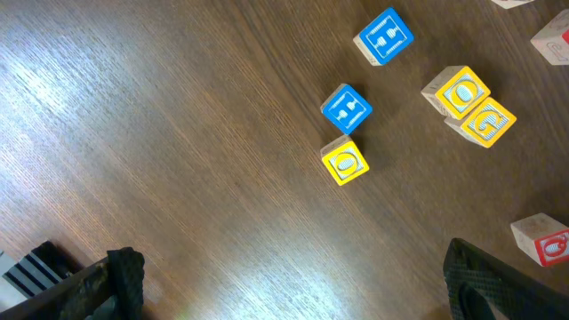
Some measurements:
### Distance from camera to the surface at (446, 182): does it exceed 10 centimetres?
Yes.

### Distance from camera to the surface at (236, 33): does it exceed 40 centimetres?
No.

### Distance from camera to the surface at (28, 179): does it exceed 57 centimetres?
No.

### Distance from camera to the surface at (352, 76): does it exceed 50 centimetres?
No.

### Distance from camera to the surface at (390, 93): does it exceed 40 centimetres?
No.

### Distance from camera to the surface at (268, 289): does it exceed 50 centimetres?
No.

